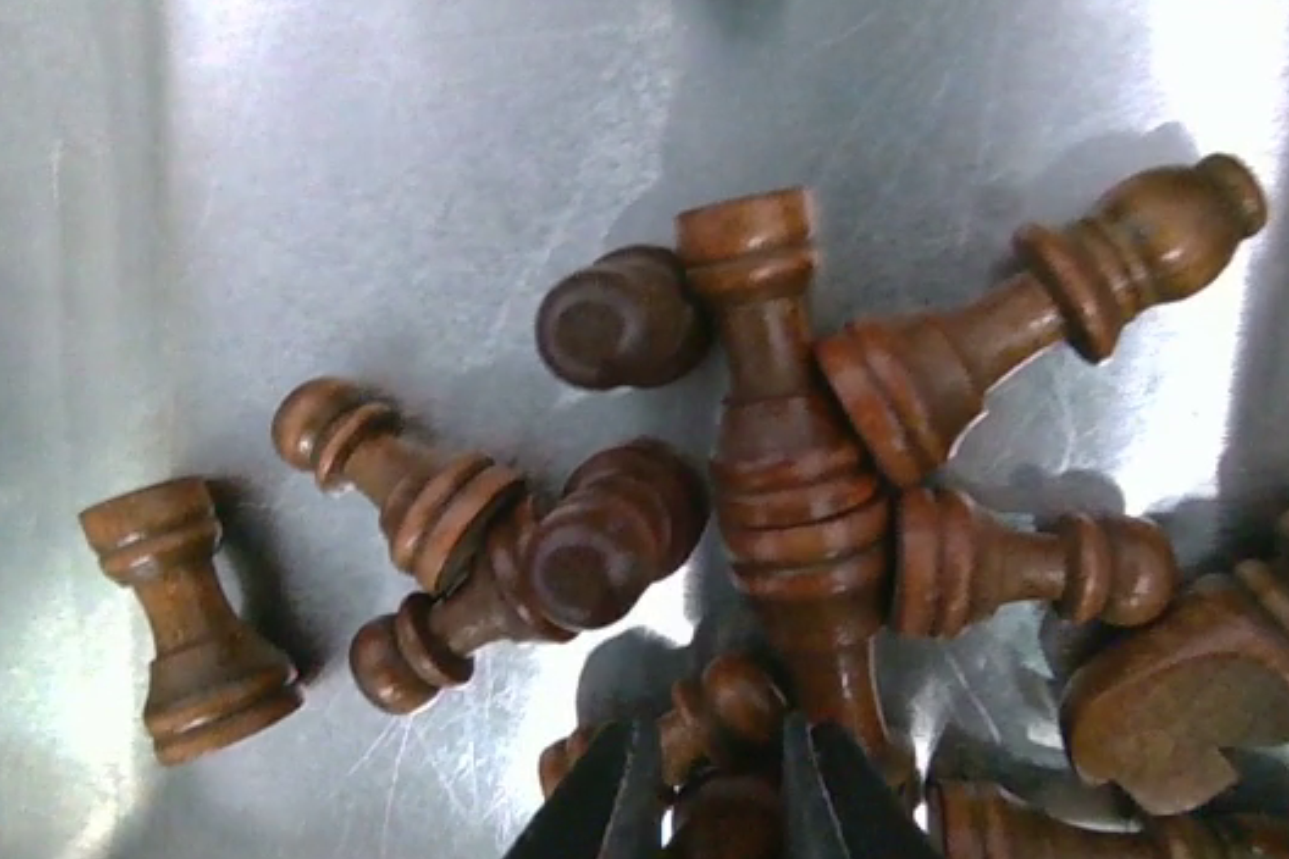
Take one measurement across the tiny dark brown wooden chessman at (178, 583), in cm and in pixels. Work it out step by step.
Actual span ≈ 3.0 cm
Edges: (145, 489), (235, 739)
Span in the image = sqrt((235 - 145)^2 + (739 - 489)^2) = 266 px
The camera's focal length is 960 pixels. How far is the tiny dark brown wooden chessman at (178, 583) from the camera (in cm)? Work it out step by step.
Depth = focal length * actual span / span in the image = 960 * 3.0 / 266 = 10.8 cm
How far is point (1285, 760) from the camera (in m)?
0.103
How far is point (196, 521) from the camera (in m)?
0.108
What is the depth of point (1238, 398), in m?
0.098
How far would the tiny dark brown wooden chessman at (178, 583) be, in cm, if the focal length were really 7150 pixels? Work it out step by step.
Depth = focal length * actual span / span in the image = 7150 * 3.0 / 266 = 80.6 cm
